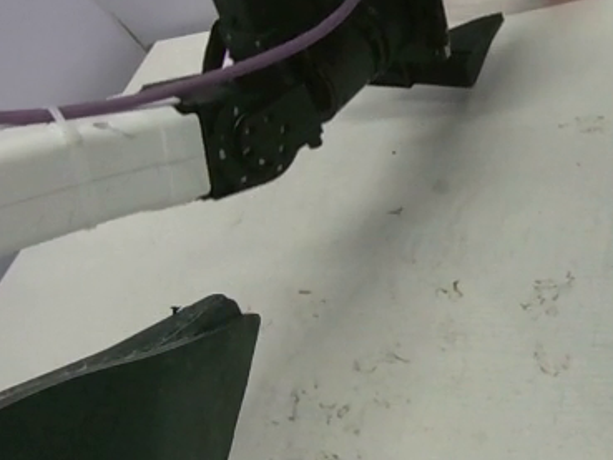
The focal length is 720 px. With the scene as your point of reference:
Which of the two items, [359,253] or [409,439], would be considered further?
[359,253]

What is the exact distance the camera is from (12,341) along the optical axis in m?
0.729

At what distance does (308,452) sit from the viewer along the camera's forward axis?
1.544 feet

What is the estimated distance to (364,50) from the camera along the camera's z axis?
47.1 centimetres

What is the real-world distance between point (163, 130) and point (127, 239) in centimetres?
34.3

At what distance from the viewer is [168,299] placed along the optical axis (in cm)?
64.7

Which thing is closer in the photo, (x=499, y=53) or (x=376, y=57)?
(x=376, y=57)

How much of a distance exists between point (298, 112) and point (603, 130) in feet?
0.725

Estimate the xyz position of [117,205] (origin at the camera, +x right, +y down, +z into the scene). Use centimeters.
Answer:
(-9.4, -1.3, 39.9)

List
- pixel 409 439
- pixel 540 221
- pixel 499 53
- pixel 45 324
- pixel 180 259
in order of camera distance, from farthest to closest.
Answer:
1. pixel 45 324
2. pixel 180 259
3. pixel 499 53
4. pixel 540 221
5. pixel 409 439

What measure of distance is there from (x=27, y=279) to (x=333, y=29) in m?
0.485

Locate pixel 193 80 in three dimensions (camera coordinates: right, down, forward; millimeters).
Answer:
(-61, -85, 432)

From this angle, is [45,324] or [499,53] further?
[45,324]

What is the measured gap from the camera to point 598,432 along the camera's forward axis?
1.210ft

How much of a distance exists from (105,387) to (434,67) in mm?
495

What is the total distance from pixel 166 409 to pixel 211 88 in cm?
33.7

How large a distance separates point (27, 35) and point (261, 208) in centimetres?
40.4

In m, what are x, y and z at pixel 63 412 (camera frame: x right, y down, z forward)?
(-0.028, 0.021, 0.092)

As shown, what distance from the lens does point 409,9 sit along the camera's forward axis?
0.506 metres

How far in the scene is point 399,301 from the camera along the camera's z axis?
0.501 meters

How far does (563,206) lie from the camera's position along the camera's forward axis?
46.9cm

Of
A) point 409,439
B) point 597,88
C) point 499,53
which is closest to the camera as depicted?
point 409,439

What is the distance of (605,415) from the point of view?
0.372 metres
